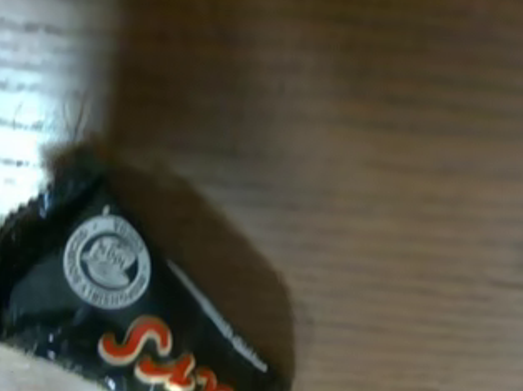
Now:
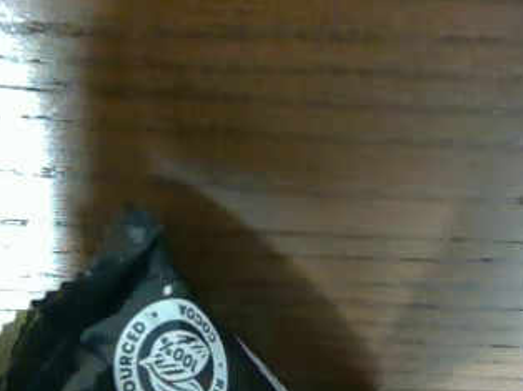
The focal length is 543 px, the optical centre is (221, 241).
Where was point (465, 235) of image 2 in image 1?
[332, 191]
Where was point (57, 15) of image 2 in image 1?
[45, 21]
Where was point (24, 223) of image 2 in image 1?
[19, 163]
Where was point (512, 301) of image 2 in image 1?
[376, 247]
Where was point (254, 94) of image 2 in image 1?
[174, 79]
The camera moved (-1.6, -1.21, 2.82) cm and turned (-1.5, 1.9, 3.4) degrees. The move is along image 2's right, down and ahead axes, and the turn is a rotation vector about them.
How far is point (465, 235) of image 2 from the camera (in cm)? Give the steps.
In image 1: (332, 191)
Lens distortion: small
With the camera's turn undone = (332, 191) rotated by (1.5, -1.9, -3.4) degrees = (310, 171)
Shift in x = 310 - 465 = -155 px
Pixels from centre = 310 - 221 = 89 px
Depth = (focal length × move right - pixels from centre × move ahead) / shift = (543 × (-1.6) - 89 × 2.82) / (-155) = (-868.8 - 250.98) / (-155) = -1119.78 / (-155) = 7.2 cm
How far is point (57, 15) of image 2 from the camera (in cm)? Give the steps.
In image 1: (45, 21)
Lens distortion: small
With the camera's turn undone = (45, 21) rotated by (1.5, -1.9, -3.4) degrees = (9, 13)
Shift in x = 9 - 57 = -48 px
Pixels from centre = 9 - 221 = -212 px
Depth = (focal length × move right - pixels from centre × move ahead) / shift = (543 × (-1.6) - (-212) × 2.82) / (-48) = (-868.8 - (-597.84)) / (-48) = -270.96 / (-48) = 5.6 cm
